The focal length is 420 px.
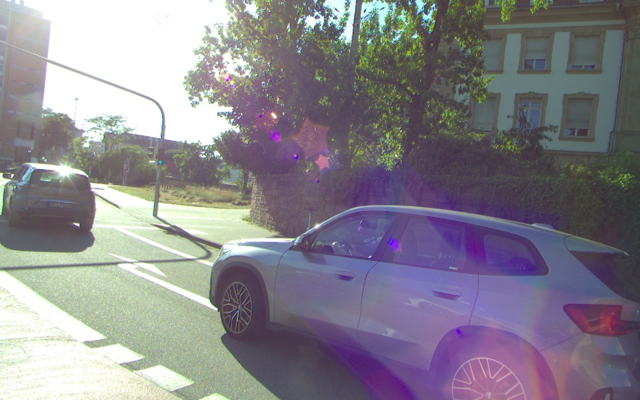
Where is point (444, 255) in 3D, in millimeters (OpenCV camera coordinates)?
(1419, 606, 4758)

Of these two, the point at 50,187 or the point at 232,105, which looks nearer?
the point at 50,187

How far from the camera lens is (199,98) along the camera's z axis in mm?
15286

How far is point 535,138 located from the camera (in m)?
11.7

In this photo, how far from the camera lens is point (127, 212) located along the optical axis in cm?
2189

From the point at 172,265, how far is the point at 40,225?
6108 mm

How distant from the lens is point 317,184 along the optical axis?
49.7ft

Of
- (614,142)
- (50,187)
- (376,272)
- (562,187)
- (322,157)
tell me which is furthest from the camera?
(614,142)

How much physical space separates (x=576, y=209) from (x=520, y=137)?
3990mm

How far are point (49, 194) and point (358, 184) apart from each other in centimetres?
821

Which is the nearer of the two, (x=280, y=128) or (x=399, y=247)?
(x=399, y=247)

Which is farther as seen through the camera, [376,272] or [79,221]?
[79,221]

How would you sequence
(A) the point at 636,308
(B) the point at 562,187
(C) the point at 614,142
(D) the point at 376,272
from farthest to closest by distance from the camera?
(C) the point at 614,142, (B) the point at 562,187, (D) the point at 376,272, (A) the point at 636,308

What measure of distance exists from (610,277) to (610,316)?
245mm

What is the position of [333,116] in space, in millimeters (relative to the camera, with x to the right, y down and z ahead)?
(483, -2761, 14636)

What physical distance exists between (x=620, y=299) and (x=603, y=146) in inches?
1155

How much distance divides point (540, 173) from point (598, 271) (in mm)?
9343

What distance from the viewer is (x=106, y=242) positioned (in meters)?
10.8

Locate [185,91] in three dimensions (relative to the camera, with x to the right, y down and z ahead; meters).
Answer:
(-4.71, -3.70, 15.31)

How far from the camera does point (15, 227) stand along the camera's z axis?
36.2 feet

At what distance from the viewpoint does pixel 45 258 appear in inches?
310

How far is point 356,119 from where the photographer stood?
1456 centimetres

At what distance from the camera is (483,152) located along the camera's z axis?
35.7 ft
